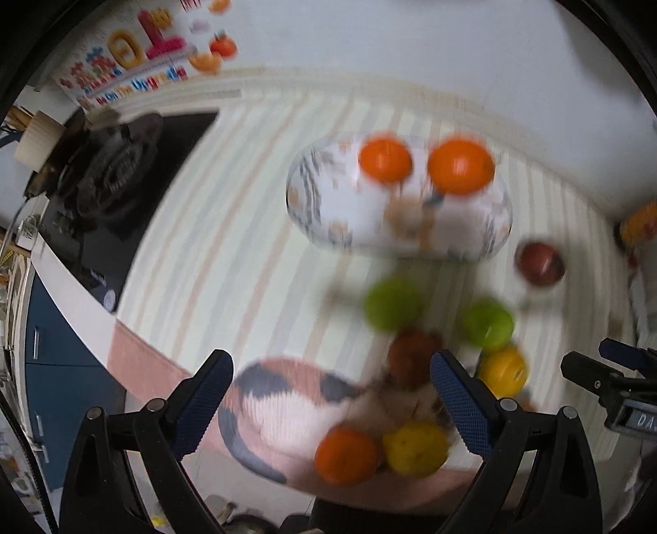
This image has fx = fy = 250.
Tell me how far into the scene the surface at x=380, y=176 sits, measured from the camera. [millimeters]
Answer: ~261 mm
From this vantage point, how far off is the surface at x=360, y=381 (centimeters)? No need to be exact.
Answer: ~25 cm
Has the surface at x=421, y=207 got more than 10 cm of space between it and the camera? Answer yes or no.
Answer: Yes
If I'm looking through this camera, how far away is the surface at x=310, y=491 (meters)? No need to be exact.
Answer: ~0.22 m
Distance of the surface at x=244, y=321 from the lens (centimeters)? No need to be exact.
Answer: ~27 cm
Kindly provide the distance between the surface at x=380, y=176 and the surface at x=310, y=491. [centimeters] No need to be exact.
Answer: ~37 cm
